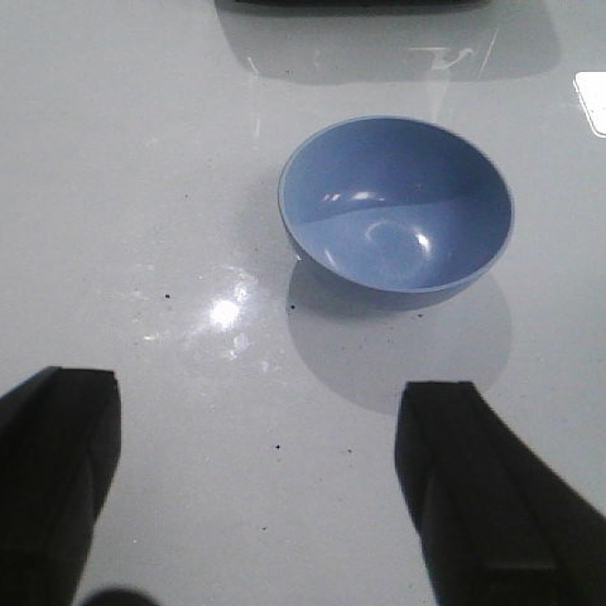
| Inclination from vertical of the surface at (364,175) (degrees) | 29 |
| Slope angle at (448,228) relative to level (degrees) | 52 |
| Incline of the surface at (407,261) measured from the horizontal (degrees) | 2 |
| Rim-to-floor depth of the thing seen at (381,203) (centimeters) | 5.4 |
